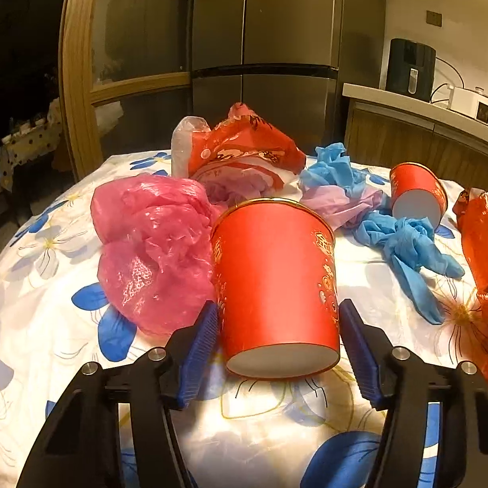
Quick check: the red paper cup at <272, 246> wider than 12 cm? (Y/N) N.
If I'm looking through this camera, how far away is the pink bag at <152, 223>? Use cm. 11.9 cm.
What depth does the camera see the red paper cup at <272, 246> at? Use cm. 11.6 cm.
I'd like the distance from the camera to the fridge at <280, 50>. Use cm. 65.2 cm.
